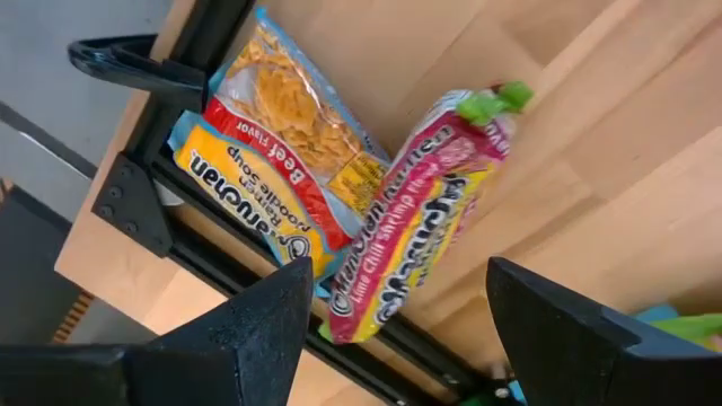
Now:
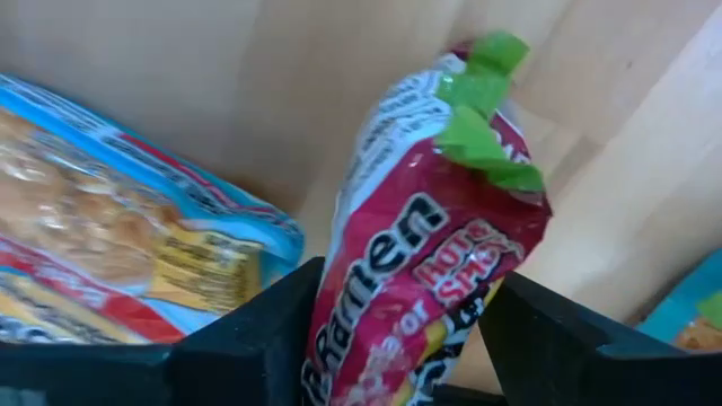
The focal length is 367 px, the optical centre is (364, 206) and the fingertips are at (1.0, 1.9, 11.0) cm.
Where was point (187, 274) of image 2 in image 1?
[360, 181]
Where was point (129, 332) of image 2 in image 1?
[300, 205]
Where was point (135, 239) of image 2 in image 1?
[344, 151]
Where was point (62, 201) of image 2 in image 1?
[315, 118]
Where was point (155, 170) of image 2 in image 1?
[354, 120]
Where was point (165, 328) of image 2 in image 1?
[323, 209]
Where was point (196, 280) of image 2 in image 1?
[361, 185]
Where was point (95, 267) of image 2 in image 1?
[310, 159]
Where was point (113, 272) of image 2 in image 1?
[318, 165]
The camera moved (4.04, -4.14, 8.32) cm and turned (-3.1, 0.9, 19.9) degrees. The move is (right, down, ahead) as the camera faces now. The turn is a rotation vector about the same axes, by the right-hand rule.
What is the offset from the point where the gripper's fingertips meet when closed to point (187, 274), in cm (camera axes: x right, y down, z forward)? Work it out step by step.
Same point in image 1: (360, 181)
Lens distortion: small
Corrected for the turn = (360, 181) rotated by (3.1, -0.9, -19.9) degrees = (343, 165)
Disparity in x = 343 - 187 = 156 px
Pixels from centre = 343 - 364 = -21 px
Depth = (focal length × move right - pixels from centre × move ahead) / disparity = (367 × 4.04 - (-21) × 8.32) / 156 = (1482.68 - (-174.72)) / 156 = 1657.4 / 156 = 10.6 cm
Right of the camera = (x - centre x) × depth / focal length = (187 - 364) × 10.6 / 367 = -5.1 cm
Down from the camera = (y - centre y) × depth / focal length = (274 - 206) × 10.6 / 367 = 2.0 cm
From the fingertips = (right, down, depth) - fingertips = (-5.1, 2.0, 10.6) - (1.0, 1.9, 11.0) = (-6.1, 0.1, -0.4) cm
Is that point where the fingertips would close? no
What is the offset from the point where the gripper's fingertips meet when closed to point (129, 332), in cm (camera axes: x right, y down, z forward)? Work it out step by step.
Same point in image 1: (300, 205)
Lens distortion: small
Corrected for the turn = (300, 205) rotated by (3.1, -0.9, -19.9) degrees = (294, 208)
Disparity in x = 294 - 129 = 165 px
Pixels from centre = 294 - 364 = -70 px
Depth = (focal length × move right - pixels from centre × move ahead) / disparity = (367 × 4.04 - (-70) × 8.32) / 165 = (1482.68 - (-582.4)) / 165 = 2065.08 / 165 = 12.5 cm
Right of the camera = (x - centre x) × depth / focal length = (129 - 364) × 12.5 / 367 = -8.0 cm
Down from the camera = (y - centre y) × depth / focal length = (332 - 206) × 12.5 / 367 = 4.3 cm
From the fingertips = (right, down, depth) - fingertips = (-8.0, 4.3, 12.5) - (1.0, 1.9, 11.0) = (-9.0, 2.4, 1.5) cm
Is that point where the fingertips would close? no
